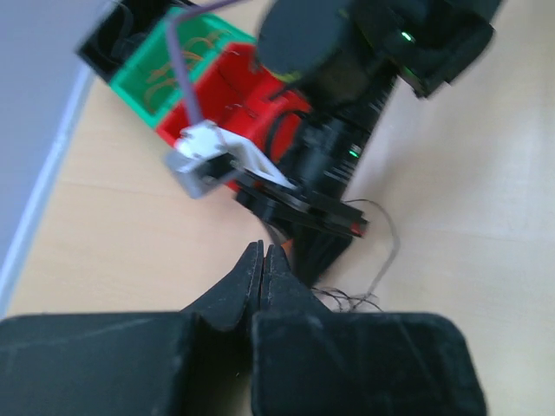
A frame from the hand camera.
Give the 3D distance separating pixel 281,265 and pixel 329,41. 13.6 centimetres.
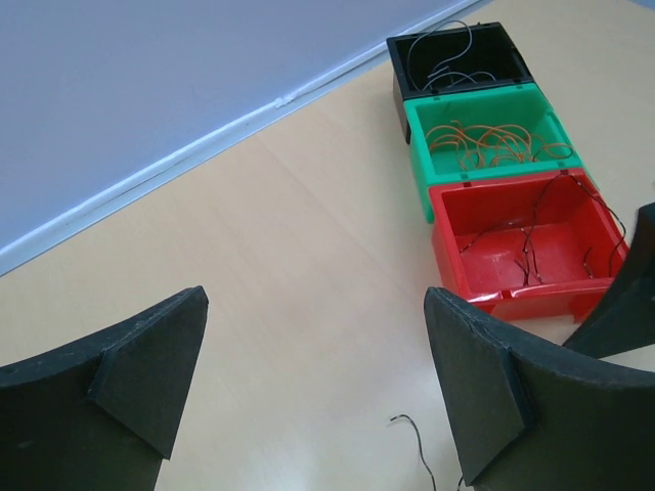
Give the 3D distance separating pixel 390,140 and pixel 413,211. 11.5 centimetres.
